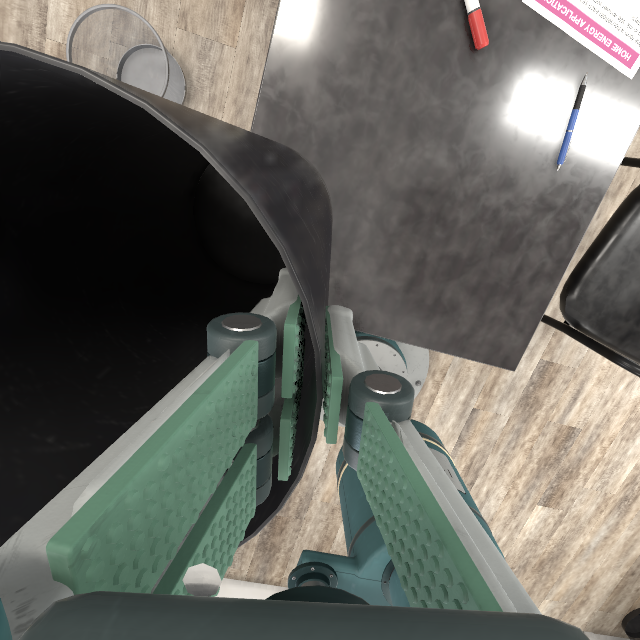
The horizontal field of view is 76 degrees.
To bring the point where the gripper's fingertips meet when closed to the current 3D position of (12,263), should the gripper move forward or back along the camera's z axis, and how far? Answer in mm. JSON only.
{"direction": "forward", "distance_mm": 77}

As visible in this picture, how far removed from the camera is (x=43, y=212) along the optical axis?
0.881 ft

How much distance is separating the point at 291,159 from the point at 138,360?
0.203 metres

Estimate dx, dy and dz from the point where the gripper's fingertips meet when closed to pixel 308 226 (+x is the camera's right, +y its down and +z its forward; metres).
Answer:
(-0.002, -0.057, 0.017)

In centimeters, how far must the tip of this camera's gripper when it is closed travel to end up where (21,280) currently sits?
21.1

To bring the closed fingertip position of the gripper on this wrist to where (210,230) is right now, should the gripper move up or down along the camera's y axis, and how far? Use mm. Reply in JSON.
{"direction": "up", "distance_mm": 141}

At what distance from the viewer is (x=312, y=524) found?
191.2 cm

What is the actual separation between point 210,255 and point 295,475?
0.495m

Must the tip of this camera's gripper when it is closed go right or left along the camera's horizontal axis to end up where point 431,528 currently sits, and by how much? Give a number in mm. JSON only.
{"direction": "right", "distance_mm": 25}

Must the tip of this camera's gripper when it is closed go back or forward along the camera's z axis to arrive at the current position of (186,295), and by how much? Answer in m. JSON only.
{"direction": "forward", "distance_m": 0.293}

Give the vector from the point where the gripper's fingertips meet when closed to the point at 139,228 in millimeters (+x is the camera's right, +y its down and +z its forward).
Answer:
(-182, -107, 242)

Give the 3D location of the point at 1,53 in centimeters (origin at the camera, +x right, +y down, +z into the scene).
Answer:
(-8.5, -7.1, 10.8)

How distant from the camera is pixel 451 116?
0.636 metres

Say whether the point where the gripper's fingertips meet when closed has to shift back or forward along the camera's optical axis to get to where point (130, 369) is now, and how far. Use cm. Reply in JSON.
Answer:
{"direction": "forward", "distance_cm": 14.2}

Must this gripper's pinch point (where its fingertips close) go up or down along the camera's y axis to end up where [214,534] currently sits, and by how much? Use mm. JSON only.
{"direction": "down", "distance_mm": 38}

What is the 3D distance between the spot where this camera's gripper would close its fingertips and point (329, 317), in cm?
1.6

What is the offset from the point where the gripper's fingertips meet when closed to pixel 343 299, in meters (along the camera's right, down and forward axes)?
(0.045, -0.050, 0.555)

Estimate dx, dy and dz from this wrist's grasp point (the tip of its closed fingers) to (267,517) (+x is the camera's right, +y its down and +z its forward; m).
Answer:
(-0.017, 0.063, -0.019)

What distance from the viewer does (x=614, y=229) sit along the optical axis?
1.032 metres
